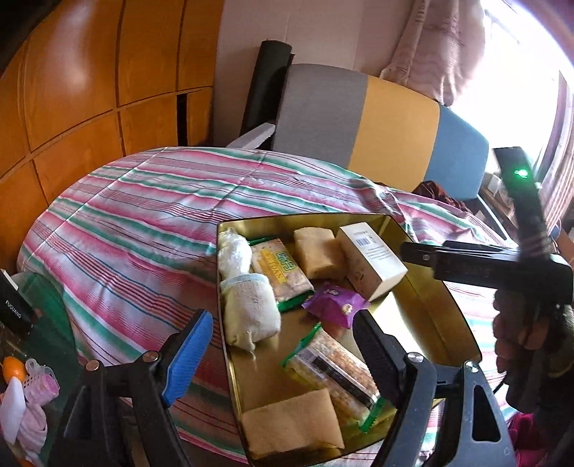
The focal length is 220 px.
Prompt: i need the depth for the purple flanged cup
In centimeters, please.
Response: can't see any purple flanged cup

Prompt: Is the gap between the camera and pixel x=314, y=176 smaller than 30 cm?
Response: no

